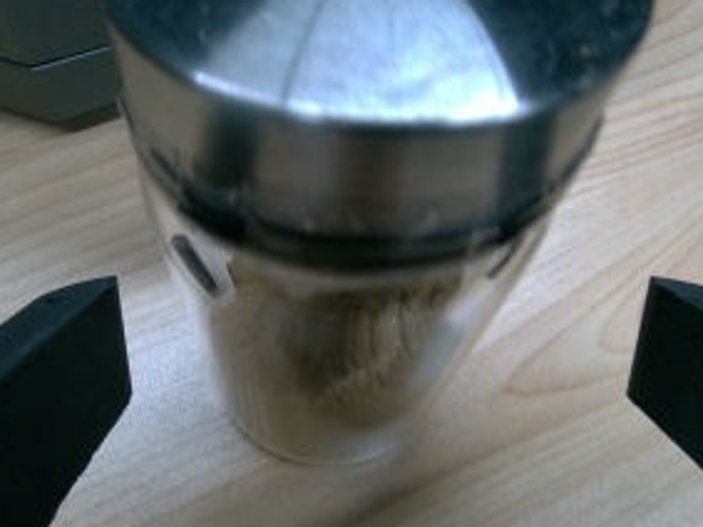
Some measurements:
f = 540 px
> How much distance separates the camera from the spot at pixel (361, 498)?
15.2 centimetres
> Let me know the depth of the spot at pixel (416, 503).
15.2 centimetres
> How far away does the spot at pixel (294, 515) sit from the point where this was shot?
14.7 centimetres
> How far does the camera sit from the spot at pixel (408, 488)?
15.4 centimetres
